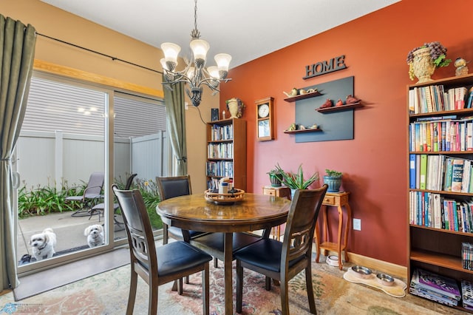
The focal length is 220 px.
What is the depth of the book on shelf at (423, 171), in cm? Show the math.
Edge pixels: (423, 154), (423, 189)
Real span ≈ 30.5 cm
Span in pixels = 189 - 154 = 35 px
Depth = focal length * real span / span in pixels = 220 * 30.5 / 35 = 191.7 cm
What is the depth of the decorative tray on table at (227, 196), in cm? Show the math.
Edge pixels: (204, 197), (244, 195)
Real span ≈ 32.9 cm
Span in pixels = sqrt((244 - 204)^2 + (197 - 195)^2) = 40 px
Depth = focal length * real span / span in pixels = 220 * 32.9 / 40 = 180.9 cm
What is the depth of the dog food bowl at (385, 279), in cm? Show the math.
Edge pixels: (376, 276), (394, 281)
Real span ≈ 18.0 cm
Span in pixels = sqrt((394 - 376)^2 + (281 - 276)^2) = 19 px
Depth = focal length * real span / span in pixels = 220 * 18.0 / 19 = 208.4 cm
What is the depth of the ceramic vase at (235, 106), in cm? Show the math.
Edge pixels: (235, 97), (235, 118)
Real span ≈ 33.8 cm
Span in pixels = 118 - 97 = 21 px
Depth = focal length * real span / span in pixels = 220 * 33.8 / 21 = 354.1 cm
